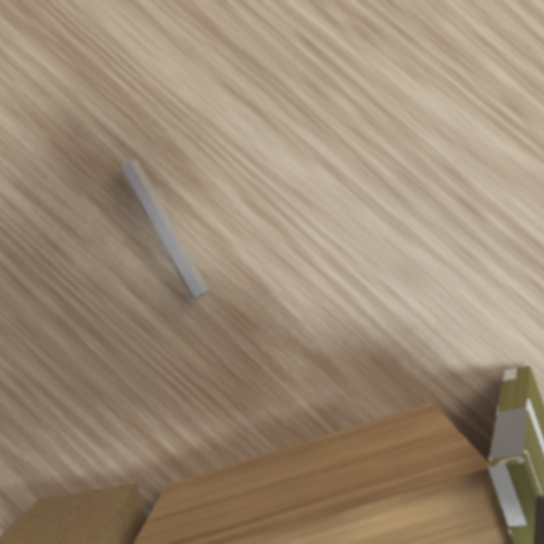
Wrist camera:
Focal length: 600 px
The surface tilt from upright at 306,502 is 0 degrees.
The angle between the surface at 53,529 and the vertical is 0 degrees.
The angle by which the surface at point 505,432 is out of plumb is 0 degrees.
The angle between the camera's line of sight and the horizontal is 87 degrees.
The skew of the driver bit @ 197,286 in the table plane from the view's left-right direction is 61 degrees.
